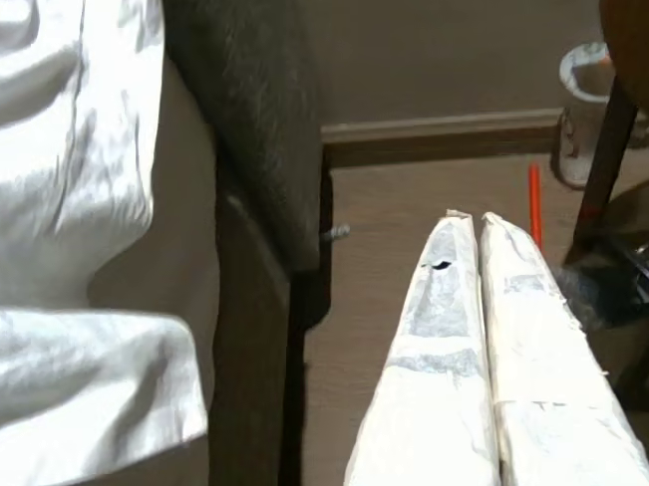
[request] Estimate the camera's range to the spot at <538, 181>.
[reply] about 90.7 cm
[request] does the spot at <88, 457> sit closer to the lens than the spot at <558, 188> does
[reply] yes
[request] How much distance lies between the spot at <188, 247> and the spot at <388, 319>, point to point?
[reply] about 42.6 cm
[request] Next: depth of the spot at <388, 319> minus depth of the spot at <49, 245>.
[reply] about 56.1 cm
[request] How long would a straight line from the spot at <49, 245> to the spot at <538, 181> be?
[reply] about 76.7 cm
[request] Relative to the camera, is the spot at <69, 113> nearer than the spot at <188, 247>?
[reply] yes
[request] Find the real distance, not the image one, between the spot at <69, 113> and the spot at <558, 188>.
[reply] about 74.1 cm
